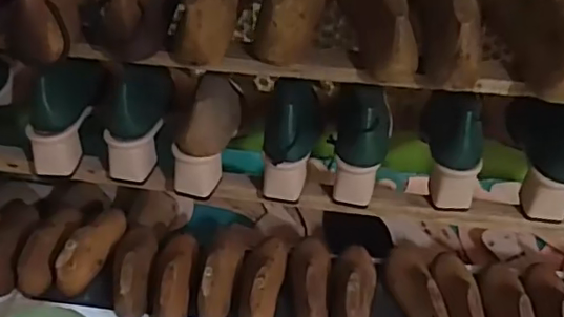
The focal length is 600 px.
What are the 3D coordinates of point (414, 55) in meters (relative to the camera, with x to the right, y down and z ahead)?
(0.125, -0.098, 0.566)

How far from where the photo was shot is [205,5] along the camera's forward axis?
22.27 inches

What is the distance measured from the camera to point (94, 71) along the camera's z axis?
2.525 feet

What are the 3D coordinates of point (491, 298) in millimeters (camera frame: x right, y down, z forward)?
(247, 166, 711)

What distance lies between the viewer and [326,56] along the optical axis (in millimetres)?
615

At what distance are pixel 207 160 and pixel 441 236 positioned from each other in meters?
0.490

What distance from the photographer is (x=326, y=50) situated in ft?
2.024

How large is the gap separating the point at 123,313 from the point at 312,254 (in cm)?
23.6

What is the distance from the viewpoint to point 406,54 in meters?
0.550

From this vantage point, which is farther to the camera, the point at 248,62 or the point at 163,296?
the point at 163,296

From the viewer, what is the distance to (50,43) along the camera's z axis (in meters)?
0.580

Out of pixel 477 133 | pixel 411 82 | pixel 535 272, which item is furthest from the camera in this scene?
pixel 535 272

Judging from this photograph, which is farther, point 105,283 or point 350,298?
point 105,283

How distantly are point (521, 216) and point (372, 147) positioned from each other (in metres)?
0.205

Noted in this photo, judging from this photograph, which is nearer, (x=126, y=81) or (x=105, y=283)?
(x=126, y=81)

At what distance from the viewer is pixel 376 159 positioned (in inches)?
26.74

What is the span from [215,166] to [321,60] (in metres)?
0.185

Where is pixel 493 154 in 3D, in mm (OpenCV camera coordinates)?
(368, -6, 1043)

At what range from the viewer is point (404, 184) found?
1.104m

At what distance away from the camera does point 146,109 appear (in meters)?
0.728

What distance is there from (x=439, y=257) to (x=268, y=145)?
0.270 meters

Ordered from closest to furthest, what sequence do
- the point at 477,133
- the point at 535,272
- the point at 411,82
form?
the point at 411,82
the point at 477,133
the point at 535,272

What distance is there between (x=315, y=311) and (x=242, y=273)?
4.32 inches
